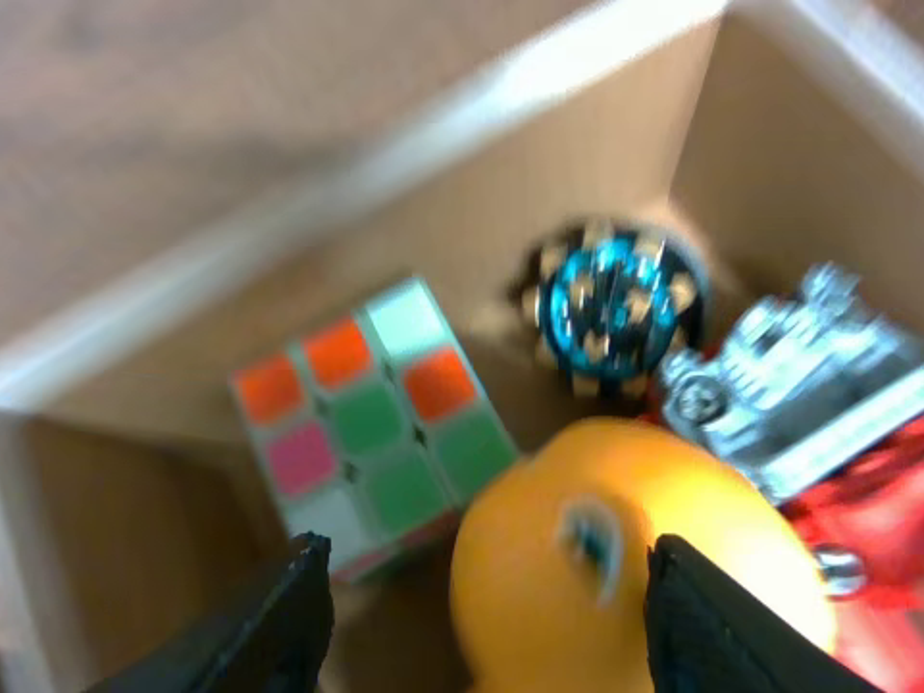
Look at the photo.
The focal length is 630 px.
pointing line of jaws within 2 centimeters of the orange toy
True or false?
false
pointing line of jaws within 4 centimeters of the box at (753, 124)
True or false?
false
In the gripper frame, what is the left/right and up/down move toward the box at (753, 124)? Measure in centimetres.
right 7.8 centimeters / up 5.2 centimeters
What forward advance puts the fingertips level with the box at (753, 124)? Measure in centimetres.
11.4 centimeters
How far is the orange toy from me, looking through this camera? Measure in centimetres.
10.2 centimeters
